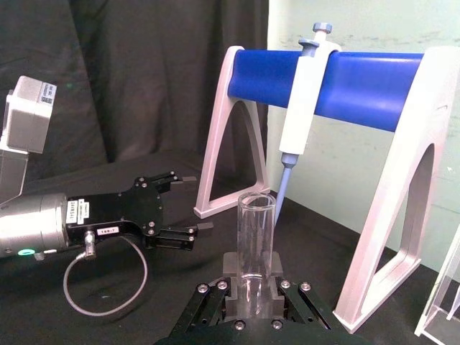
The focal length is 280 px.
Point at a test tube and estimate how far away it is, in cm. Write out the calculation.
Location: (262, 223)
Opposite edges: (237, 255), (271, 256)
Size in the image = √((271 - 237)² + (256 - 255)²) = 34 px
Real size ≈ 1.7 cm
Depth = focal length × real size / size in the image = 280 × 1.7 / 34 = 14.0 cm
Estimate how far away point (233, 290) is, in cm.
14.0
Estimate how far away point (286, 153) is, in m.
0.321
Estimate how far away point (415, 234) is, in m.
0.345
